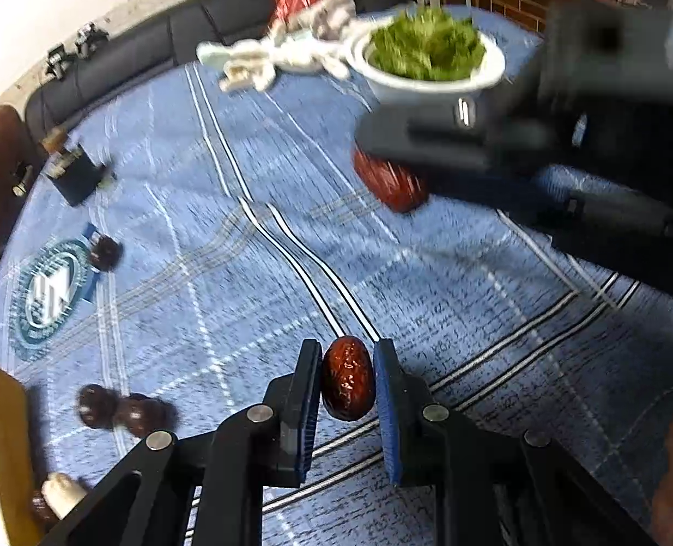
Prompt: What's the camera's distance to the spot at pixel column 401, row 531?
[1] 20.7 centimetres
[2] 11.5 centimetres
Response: [2] 11.5 centimetres

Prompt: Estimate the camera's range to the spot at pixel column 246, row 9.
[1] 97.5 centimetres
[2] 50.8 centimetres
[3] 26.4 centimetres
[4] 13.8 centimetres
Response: [1] 97.5 centimetres

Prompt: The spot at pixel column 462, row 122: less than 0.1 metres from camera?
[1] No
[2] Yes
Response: [2] Yes

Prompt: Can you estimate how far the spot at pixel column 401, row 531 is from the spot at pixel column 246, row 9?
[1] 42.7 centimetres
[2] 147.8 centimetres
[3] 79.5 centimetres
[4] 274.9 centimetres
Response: [2] 147.8 centimetres

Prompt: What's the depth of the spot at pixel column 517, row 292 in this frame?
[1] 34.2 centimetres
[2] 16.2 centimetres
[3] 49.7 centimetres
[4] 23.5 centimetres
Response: [2] 16.2 centimetres

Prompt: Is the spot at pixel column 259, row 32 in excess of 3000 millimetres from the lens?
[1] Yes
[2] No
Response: [2] No

